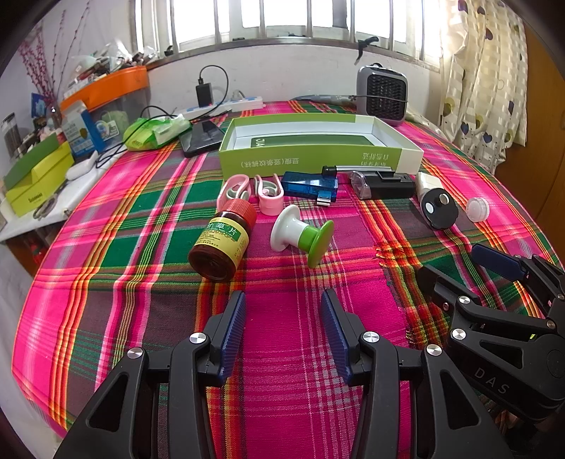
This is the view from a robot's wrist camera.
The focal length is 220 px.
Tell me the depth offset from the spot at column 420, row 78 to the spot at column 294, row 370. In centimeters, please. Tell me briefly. That's about -39.4 cm.
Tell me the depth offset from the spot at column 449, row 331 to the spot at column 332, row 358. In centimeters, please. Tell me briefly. That's about 3.1 cm.
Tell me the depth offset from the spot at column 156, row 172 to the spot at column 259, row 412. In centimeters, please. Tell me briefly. That's about -18.2 cm.
